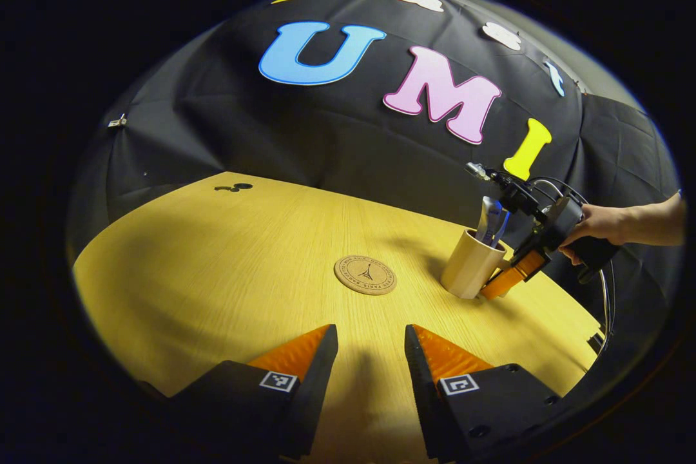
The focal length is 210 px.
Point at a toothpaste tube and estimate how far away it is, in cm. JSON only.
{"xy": [488, 218], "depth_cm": 28.8}
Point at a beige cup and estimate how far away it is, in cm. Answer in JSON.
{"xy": [473, 263], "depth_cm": 29.2}
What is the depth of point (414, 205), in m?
0.693
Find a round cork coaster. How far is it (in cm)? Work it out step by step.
Pixel: (365, 275)
Opposite edges: (334, 265), (395, 285)
Span in the image = sqrt((395 - 334)^2 + (285 - 265)^2) = 64 px
Physical span ≈ 9.3 cm
Depth = focal length * physical span / span in the image = 210 * 9.3 / 64 = 30.5 cm
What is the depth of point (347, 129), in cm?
49.4
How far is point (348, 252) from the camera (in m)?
0.344
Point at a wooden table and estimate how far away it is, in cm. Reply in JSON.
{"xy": [222, 258], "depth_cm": 20.4}
